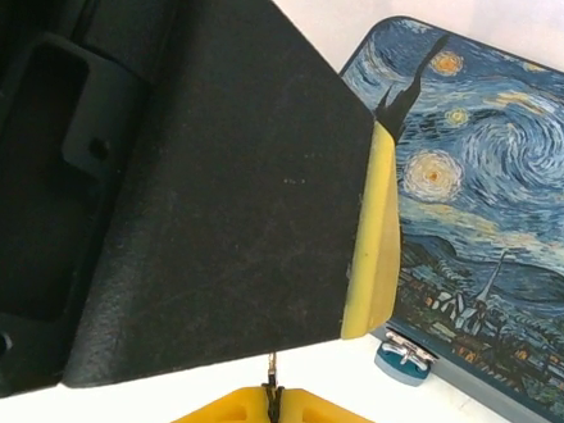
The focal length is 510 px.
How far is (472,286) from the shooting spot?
18.7cm

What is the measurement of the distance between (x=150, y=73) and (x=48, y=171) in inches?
0.73

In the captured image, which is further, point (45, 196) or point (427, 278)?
point (427, 278)

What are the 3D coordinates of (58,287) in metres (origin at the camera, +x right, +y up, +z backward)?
(-0.027, -0.009, -0.060)

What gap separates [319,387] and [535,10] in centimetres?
26.2

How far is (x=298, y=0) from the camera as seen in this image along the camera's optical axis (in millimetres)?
355

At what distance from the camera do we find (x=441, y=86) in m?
0.222

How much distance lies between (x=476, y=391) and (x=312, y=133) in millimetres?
191

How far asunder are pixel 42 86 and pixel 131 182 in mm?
16

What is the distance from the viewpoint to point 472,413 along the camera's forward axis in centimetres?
23.7

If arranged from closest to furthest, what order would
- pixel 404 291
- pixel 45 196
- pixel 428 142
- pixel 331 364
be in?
1. pixel 45 196
2. pixel 404 291
3. pixel 428 142
4. pixel 331 364

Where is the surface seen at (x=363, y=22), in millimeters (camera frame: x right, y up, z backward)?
(53, 124, -338)

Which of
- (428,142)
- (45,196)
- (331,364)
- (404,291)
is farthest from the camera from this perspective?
(331,364)

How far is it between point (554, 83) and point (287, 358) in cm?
17.7

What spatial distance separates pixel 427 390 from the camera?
0.244 m

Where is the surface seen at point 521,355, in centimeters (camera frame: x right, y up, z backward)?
(8.4, -5.1, -17.5)

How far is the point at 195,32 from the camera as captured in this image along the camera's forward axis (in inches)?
2.62

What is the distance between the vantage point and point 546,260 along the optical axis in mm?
186

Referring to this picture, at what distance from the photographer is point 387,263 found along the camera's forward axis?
0.278 feet

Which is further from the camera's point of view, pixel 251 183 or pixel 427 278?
pixel 427 278

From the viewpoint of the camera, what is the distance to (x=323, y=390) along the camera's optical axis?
0.828ft

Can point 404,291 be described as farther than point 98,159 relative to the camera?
Yes

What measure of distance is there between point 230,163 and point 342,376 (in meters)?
0.212
